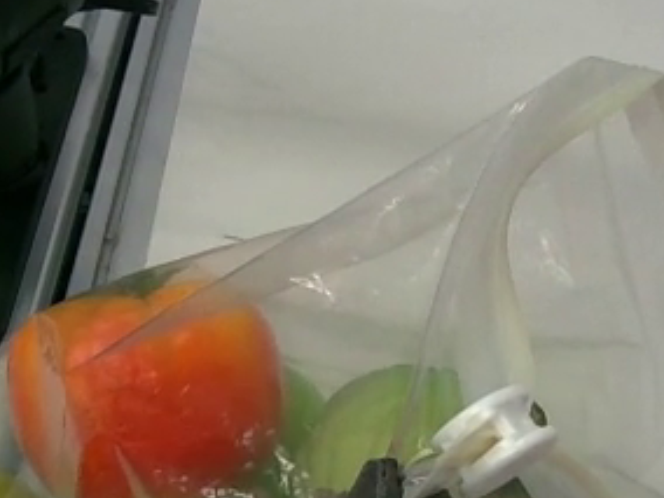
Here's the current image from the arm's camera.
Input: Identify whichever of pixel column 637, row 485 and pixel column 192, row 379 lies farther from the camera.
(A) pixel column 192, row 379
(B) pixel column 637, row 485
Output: B
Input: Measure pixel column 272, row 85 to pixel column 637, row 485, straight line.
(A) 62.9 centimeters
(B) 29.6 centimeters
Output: B
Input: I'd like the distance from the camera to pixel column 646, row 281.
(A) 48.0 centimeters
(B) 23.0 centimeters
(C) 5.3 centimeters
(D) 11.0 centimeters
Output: A
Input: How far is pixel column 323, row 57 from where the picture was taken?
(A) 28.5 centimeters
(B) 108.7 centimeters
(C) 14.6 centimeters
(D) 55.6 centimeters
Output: D
